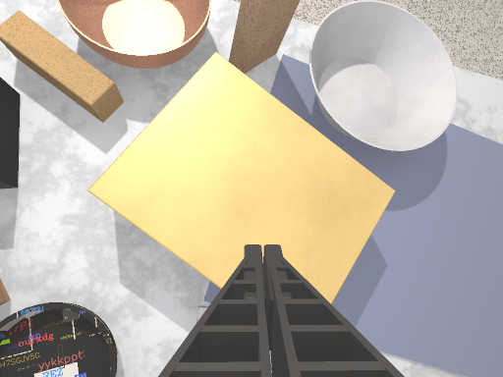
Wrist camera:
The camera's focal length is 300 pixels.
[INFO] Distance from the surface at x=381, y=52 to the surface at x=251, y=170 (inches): 8
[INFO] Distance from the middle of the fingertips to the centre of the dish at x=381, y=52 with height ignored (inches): 7
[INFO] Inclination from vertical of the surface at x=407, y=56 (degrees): 31
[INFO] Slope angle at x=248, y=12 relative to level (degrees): 90
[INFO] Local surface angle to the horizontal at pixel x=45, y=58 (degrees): 0
